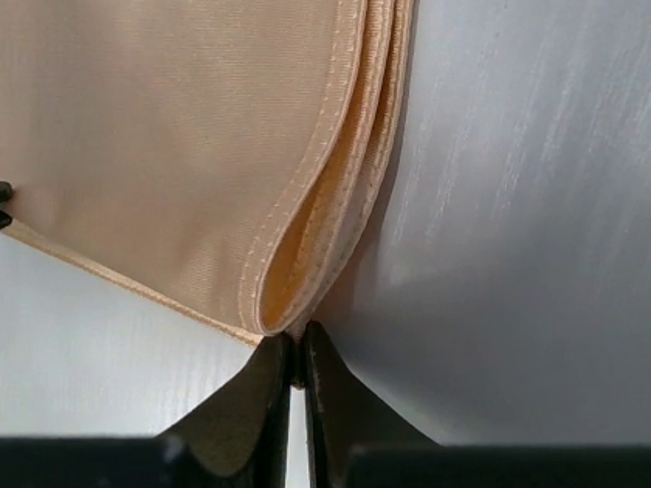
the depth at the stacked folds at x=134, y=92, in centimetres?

Somewhere near 17.2 centimetres.

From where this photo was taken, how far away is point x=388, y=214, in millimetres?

The camera is 132 millimetres from point x=388, y=214.

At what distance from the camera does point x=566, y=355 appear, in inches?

The camera is 4.4 inches from point x=566, y=355.

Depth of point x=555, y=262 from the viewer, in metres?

Estimated at 0.111 metres.

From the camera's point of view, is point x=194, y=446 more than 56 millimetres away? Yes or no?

Yes

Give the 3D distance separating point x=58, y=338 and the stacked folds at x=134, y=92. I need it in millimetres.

122 millimetres or so.

